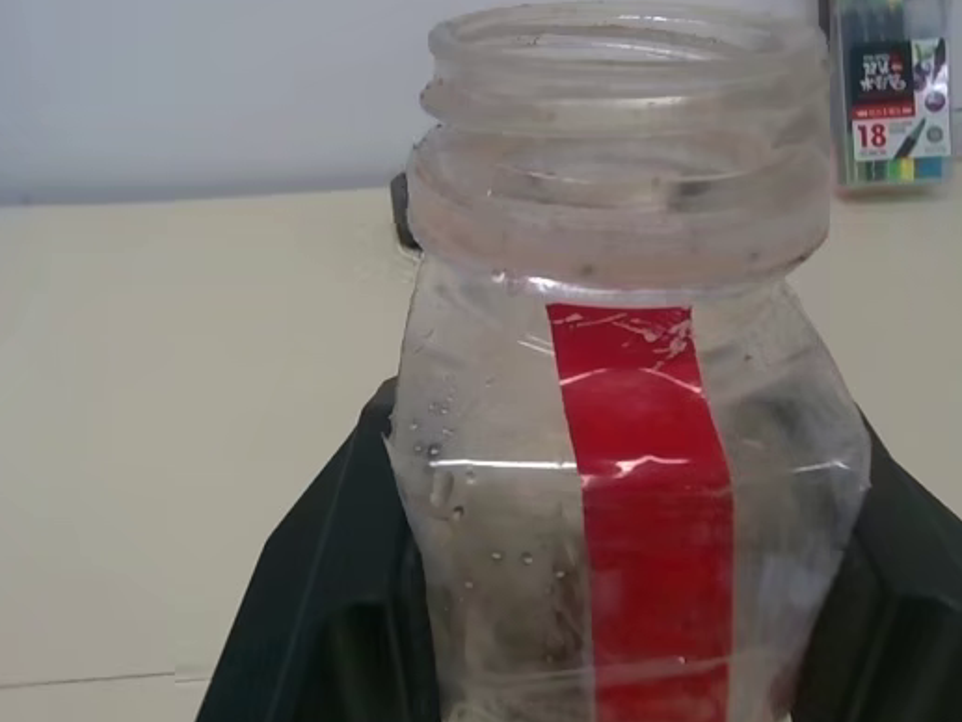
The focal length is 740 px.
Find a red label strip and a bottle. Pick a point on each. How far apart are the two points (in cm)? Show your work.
Red label strip: pixel (657, 503), depth ≈ 5.9 cm
Bottle: pixel (629, 447), depth ≈ 6.0 cm
Gap in the image plane ≈ 0.5 cm
Depth gap = 6.0 − 5.9 = 0.1 cm
Distance = √(gap in the image plane² + depth gap²) = √(0.5² + 0.1²) = 0.5 cm
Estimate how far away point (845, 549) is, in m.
0.064
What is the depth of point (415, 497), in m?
0.064
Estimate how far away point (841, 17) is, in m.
0.471
